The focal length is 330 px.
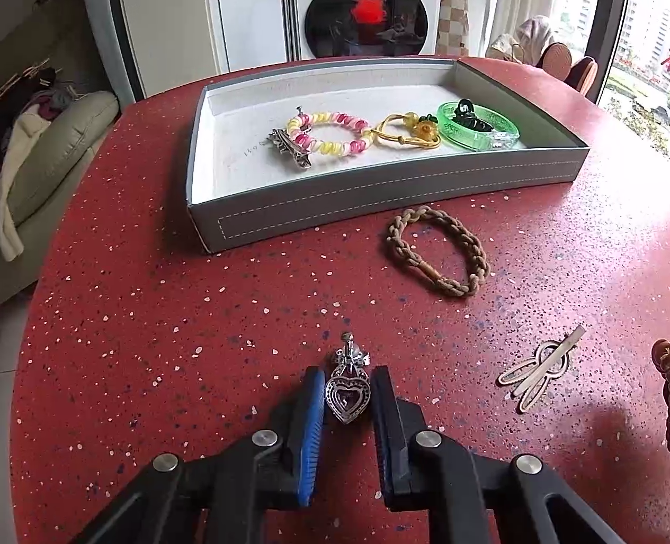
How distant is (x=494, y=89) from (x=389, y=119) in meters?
0.144

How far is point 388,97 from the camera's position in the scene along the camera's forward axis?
0.299 meters

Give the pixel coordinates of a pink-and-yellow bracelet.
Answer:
(334, 148)

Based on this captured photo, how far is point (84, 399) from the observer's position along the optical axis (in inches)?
4.82

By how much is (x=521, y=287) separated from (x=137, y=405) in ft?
0.658

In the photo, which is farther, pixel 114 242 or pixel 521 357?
pixel 114 242

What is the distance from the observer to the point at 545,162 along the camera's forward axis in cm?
18.8

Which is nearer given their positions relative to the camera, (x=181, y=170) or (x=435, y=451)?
(x=435, y=451)

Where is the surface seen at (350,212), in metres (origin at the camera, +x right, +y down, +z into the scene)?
(0.008, -0.033, 0.180)

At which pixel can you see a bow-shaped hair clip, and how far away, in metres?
(541, 370), 0.121 metres

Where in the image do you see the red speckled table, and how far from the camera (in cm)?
[159,327], 14.7 cm

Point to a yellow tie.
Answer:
(403, 134)

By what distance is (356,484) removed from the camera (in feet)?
0.332

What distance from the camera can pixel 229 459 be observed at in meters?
0.067

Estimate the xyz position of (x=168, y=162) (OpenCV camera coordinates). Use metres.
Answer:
(-0.146, -0.097, 0.249)

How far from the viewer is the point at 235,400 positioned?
124 millimetres

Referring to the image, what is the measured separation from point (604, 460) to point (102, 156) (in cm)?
48.0

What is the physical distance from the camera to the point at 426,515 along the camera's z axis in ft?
0.300

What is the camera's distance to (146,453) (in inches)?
4.27

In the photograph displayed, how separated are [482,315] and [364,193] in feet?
0.287

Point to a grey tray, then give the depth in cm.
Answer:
(387, 195), 17.7 cm

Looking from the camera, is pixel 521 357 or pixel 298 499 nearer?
pixel 298 499

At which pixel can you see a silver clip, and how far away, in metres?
[292, 150], 0.215 metres
